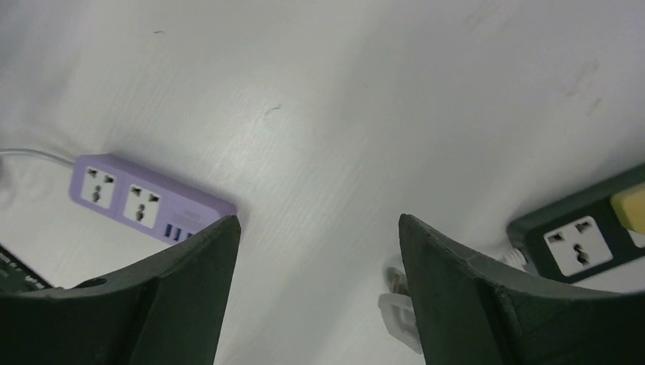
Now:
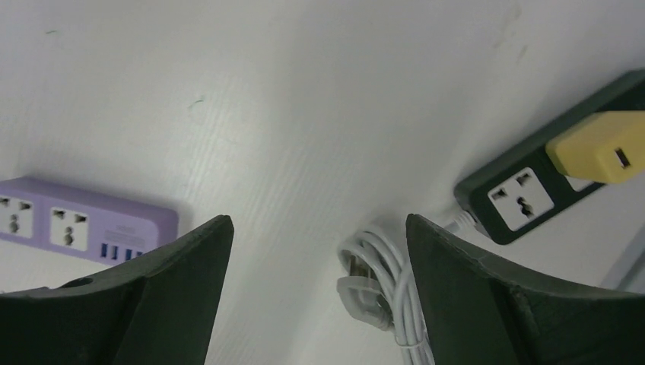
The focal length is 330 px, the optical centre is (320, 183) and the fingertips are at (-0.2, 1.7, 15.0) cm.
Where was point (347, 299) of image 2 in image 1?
[389, 316]
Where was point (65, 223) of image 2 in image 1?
[139, 201]
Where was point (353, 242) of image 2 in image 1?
[398, 261]
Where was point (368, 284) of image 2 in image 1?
[409, 304]
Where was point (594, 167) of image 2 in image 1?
out of view
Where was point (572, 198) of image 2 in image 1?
[633, 253]
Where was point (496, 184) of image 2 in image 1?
[554, 227]
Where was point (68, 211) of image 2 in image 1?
[144, 189]
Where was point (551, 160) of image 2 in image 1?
[616, 212]
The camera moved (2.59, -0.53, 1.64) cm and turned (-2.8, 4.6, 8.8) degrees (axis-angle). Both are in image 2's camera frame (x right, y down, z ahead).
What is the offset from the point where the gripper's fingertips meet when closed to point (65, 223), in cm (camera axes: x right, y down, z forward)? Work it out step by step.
Same point in image 1: (139, 201)
Lens distortion: small
Corrected for the turn = (139, 201) rotated by (2.8, -4.6, -8.8) degrees = (108, 216)
Disparity in x = 108 - 65 = 43 px
Pixels from centre = 108 - 320 = -212 px
Depth = (focal length * move right - pixels from centre * move ahead) / disparity = (330 * 2.59 - (-212) * 1.64) / 43 = (854.7 - (-347.68)) / 43 = 1202.38 / 43 = 28.0 cm
Right of the camera ~ -22.0 cm
Down from the camera ~ 3.5 cm
Offset = (right, down, depth) - fingertips = (-22.0, 3.5, 28.0) - (-0.2, 1.7, 15.0) = (-21.8, 1.8, 13.0) cm
If I closed now, would that point be between the fingertips? no
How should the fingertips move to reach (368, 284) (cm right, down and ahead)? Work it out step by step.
Same point in image 1: (409, 304)
Lens distortion: small
Corrected for the turn = (409, 304) rotated by (2.8, -4.6, -8.8) degrees = (396, 271)
Disparity in x = 396 - 368 = 28 px
Pixels from centre = 396 - 320 = 76 px
Depth = (focal length * move right - pixels from centre * move ahead) / disparity = (330 * 2.59 - 76 * 1.64) / 28 = (854.7 - 124.64) / 28 = 730.06 / 28 = 26.1 cm
Right of the camera = (x - centre x) * depth / focal length = (368 - 320) * 26.1 / 330 = 3.8 cm
Down from the camera = (y - centre y) * depth / focal length = (284 - 183) * 26.1 / 330 = 8.0 cm
Offset = (right, down, depth) - fingertips = (3.8, 8.0, 26.1) - (-0.2, 1.7, 15.0) = (4.0, 6.3, 11.1) cm
If I closed now, would that point be between the fingertips? no
